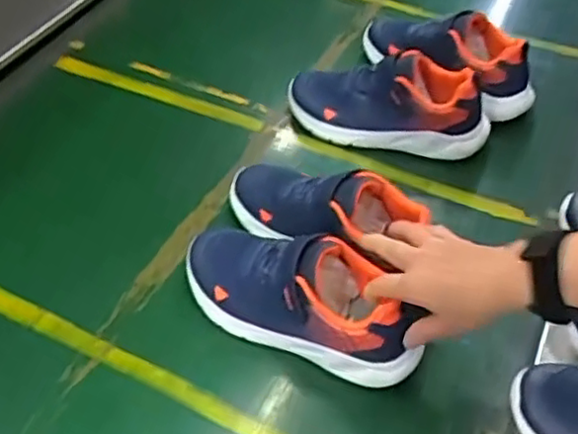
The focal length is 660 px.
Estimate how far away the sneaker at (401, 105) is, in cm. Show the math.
Opposite edges: (287, 88), (489, 119)
Actual span parallel to the image plane ≈ 25.1 cm
Apparent span = √((489 − 287)² + (119 − 88)²) = 204 px
Depth = focal length × actual span / apparent span = 660 × 25.1 / 204 = 81.2 cm
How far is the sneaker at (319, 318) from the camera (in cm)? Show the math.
Opposite edges: (187, 253), (424, 347)
Actual span parallel to the image plane ≈ 24.2 cm
Apparent span = √((424 − 187)² + (347 − 253)²) = 255 px
Depth = focal length × actual span / apparent span = 660 × 24.2 / 255 = 62.6 cm
